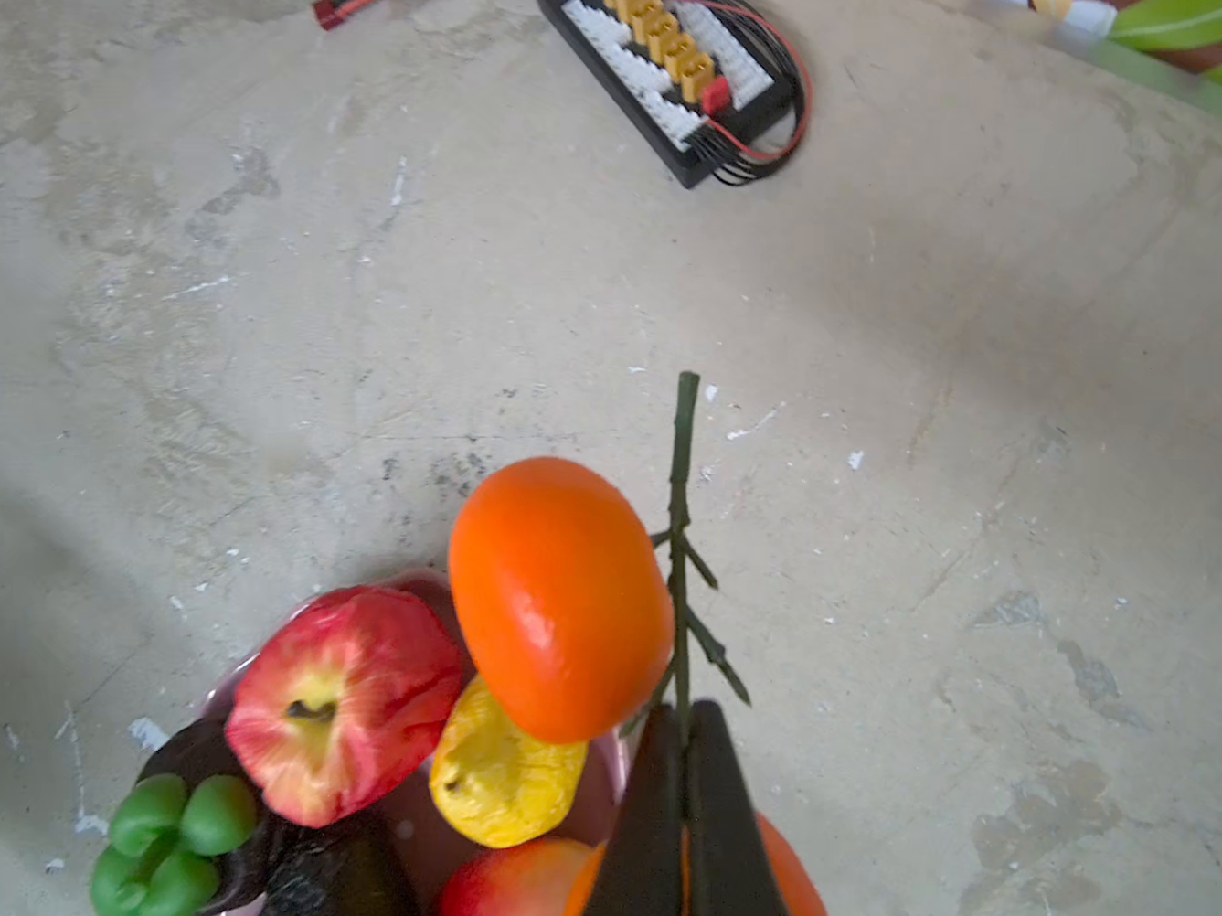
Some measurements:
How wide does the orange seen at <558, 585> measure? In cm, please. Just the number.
3.2
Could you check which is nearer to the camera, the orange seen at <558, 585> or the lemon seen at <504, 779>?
orange
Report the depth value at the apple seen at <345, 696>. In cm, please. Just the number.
20.1
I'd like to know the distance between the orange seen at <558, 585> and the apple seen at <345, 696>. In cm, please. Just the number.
15.9
